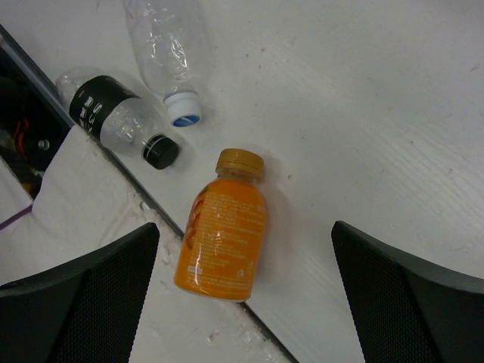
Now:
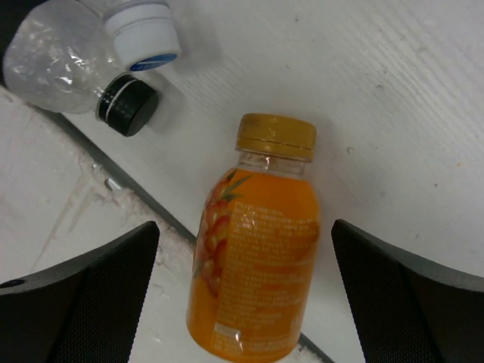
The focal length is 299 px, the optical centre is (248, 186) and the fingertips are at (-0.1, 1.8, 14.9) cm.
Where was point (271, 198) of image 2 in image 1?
[228, 190]
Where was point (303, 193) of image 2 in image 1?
[250, 191]
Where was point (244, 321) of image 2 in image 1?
[205, 262]
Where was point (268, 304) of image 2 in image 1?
[220, 252]
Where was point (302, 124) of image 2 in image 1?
[254, 155]
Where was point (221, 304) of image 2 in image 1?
[193, 252]
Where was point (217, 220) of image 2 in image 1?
[196, 204]
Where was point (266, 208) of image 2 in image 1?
[224, 194]
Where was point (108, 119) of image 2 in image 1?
[147, 158]
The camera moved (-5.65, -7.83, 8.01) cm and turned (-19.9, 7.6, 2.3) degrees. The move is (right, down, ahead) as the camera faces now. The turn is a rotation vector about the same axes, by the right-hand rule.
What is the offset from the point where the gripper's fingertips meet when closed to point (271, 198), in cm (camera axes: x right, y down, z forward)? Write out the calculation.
Match in image 1: (228, 190)
Lens distortion: small
Without the rotation = (228, 190) rotated by (19.9, -7.6, -2.3) degrees = (183, 83)
Shift in y = 83 - 198 = -115 px
Pixels from centre = 83 - 186 = -103 px
Depth = (focal length × move down - pixels from centre × move ahead) / shift = (299 × (-7.83) - (-103) × 8.01) / (-115) = (-2341.17 - (-825.03)) / (-115) = -1516.14 / (-115) = 13.2 cm
Right of the camera = (x - centre x) × depth / focal length = (271 - 248) × 13.2 / 299 = 1.0 cm
Down from the camera = (y - centre y) × depth / focal length = (198 - 186) × 13.2 / 299 = 0.5 cm
Offset = (right, down, depth) - fingertips = (1.0, 0.5, 13.2) - (-0.1, 1.8, 14.9) = (1.1, -1.3, -1.7) cm
Between the fingers? no
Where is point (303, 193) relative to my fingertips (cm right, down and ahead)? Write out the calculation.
Match in image 1: (250, 191)
Lens distortion: small
Without the rotation = (250, 191) rotated by (19.9, -7.6, -2.3) degrees = (207, 84)
Shift in y = 84 - 193 = -109 px
Pixels from centre = 84 - 186 = -102 px
Depth = (focal length × move down - pixels from centre × move ahead) / shift = (299 × (-7.83) - (-102) × 8.01) / (-109) = (-2341.17 - (-817.02)) / (-109) = -1524.15 / (-109) = 14.0 cm
Right of the camera = (x - centre x) × depth / focal length = (303 - 248) × 14.0 / 299 = 2.6 cm
Down from the camera = (y - centre y) × depth / focal length = (193 - 186) × 14.0 / 299 = 0.3 cm
Offset = (right, down, depth) - fingertips = (2.6, 0.3, 14.0) - (-0.1, 1.8, 14.9) = (2.7, -1.5, -0.9) cm
Between the fingers? maybe
